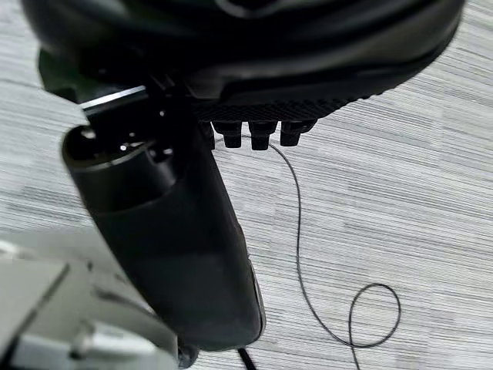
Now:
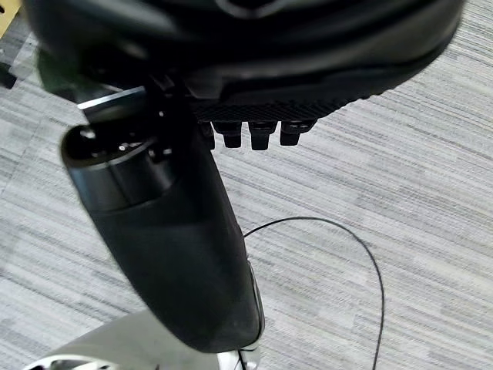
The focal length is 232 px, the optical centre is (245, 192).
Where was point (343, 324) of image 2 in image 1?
[264, 213]
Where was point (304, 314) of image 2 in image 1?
hidden
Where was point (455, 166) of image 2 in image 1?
hidden
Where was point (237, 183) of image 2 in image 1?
hidden
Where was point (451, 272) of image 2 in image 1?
[349, 155]
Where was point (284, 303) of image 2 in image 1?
hidden
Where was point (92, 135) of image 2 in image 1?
on the gripper
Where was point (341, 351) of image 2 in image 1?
[266, 235]
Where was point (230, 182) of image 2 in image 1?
hidden
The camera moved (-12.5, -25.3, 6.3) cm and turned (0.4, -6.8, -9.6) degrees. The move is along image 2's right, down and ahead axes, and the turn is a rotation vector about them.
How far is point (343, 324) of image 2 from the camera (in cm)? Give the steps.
In image 1: (264, 213)
Lens distortion: small
Corrected for the turn = (264, 213) rotated by (-0.4, 6.8, 9.6) degrees = (288, 220)
Parallax in y = 220 − 324 = -104 px
Pixels from centre = 220 − 192 = 28 px
Depth = (focal length × move down − pixels from centre × move ahead) / parallax = (232 × (-25.3) − 28 × 6.3) / (-104) = (-5869.6 − 176.4) / (-104) = -6046 / (-104) = 58.1 cm
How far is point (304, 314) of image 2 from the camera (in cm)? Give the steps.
In image 1: hidden, so can't triangulate
Depth by eye ≈ 58.4 cm
